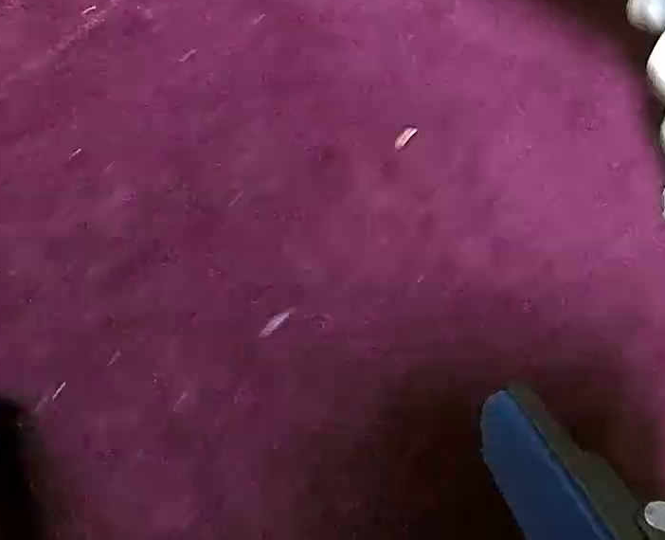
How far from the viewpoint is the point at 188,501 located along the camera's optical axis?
108 millimetres

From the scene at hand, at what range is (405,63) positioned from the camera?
0.173m

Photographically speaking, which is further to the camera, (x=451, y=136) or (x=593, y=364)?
(x=451, y=136)

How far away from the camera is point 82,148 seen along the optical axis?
0.460ft

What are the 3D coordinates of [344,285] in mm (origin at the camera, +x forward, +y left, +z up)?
(136, -3, -4)

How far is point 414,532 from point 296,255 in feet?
0.226

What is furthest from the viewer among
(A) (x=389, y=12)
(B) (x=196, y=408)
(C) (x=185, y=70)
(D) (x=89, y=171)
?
(A) (x=389, y=12)

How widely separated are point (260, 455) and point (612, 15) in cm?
22.1

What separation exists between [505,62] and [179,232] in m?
0.124

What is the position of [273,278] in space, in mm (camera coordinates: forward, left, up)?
(133, 14, -2)

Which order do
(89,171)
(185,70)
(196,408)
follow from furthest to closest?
1. (185,70)
2. (89,171)
3. (196,408)

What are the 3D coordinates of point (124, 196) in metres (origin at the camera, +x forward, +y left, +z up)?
(0.136, 0.051, 0.018)

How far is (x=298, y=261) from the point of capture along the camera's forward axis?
137 millimetres

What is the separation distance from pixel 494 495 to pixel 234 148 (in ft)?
0.351

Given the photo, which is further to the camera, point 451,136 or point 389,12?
point 389,12

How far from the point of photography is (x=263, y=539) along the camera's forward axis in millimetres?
108

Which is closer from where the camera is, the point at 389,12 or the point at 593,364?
the point at 593,364

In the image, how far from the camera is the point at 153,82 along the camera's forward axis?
6.06 inches

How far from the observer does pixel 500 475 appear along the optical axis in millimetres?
106

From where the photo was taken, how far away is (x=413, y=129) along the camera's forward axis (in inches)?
6.33

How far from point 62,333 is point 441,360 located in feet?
0.281

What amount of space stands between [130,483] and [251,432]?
2.7 centimetres

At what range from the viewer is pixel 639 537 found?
2.70 inches
